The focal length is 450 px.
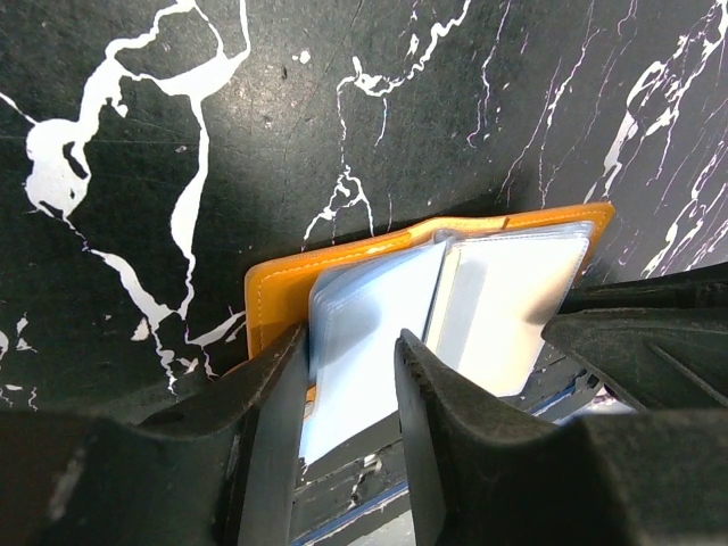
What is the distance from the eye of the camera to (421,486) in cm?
8.2

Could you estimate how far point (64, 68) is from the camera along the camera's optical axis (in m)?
0.080

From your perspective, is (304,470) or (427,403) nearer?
(427,403)

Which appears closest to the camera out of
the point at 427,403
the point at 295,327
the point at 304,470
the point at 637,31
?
the point at 427,403

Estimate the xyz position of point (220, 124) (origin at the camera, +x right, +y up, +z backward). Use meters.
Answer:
(-0.031, 0.034, -0.101)

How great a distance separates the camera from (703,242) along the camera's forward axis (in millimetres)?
385

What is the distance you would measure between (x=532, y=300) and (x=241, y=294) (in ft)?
0.396

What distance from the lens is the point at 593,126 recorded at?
185 mm

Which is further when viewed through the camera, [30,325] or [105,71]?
[30,325]

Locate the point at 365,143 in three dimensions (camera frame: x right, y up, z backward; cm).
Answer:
(0.3, 3.7, -12.6)

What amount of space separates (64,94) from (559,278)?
0.570 feet

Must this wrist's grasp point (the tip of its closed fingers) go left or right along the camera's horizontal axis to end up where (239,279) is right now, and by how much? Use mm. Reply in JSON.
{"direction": "left", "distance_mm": 32}

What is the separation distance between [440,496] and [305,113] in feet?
0.294

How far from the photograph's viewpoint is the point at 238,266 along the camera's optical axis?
5.00 inches

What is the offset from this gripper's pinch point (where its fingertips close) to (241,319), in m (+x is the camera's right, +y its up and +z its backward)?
(-0.034, 0.005, 0.010)

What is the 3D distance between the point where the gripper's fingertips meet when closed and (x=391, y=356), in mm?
33

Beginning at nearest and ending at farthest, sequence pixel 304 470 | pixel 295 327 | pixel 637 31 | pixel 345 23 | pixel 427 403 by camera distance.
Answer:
1. pixel 427 403
2. pixel 345 23
3. pixel 295 327
4. pixel 637 31
5. pixel 304 470

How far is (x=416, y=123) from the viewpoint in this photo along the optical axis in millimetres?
132

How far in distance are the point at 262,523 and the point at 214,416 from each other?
22 millimetres

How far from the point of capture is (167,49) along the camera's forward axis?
0.284 feet

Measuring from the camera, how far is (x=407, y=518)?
1.241ft

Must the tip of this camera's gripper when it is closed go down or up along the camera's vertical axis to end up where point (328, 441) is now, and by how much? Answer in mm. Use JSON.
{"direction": "down", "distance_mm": 50}

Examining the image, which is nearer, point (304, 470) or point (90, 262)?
point (90, 262)

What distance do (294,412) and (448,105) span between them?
3.89 inches

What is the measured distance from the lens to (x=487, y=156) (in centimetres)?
15.8

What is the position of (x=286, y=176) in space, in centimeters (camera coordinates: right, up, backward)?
(-1.8, 2.6, -11.8)
